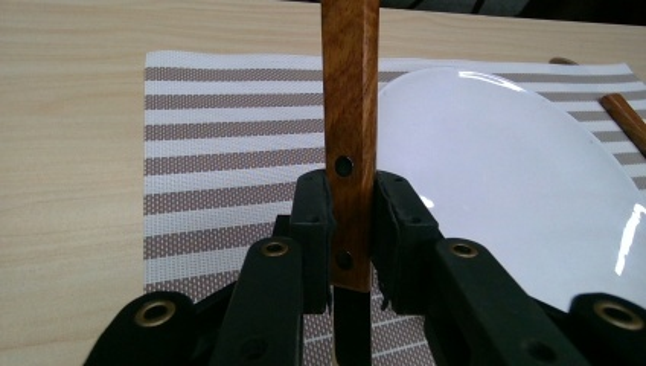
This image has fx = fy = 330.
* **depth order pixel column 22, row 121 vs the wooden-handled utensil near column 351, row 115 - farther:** pixel column 22, row 121
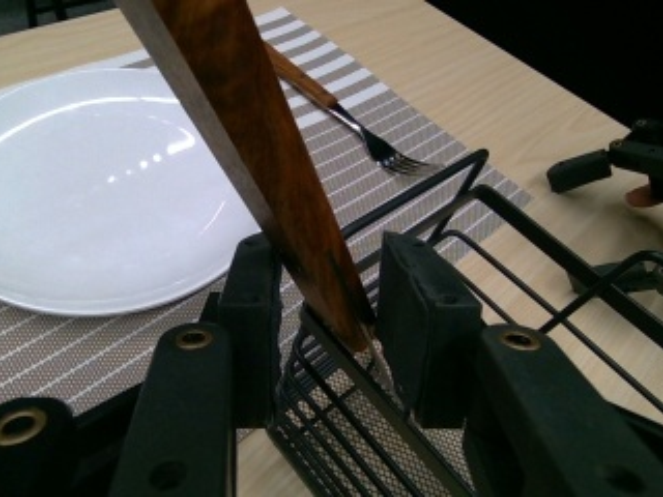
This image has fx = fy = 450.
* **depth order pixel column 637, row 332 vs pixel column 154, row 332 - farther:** pixel column 637, row 332
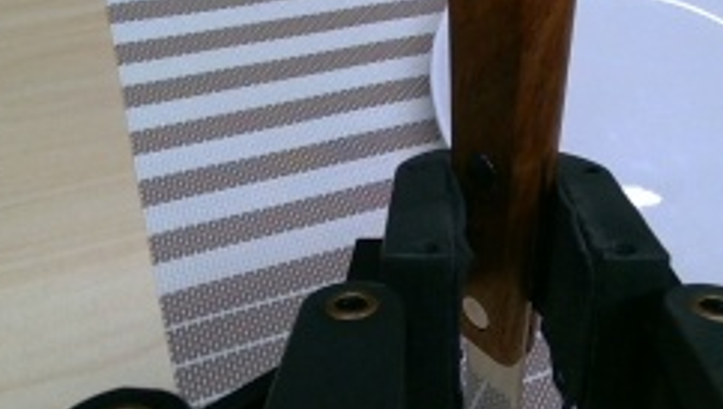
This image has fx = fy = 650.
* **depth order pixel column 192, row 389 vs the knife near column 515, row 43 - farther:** pixel column 192, row 389
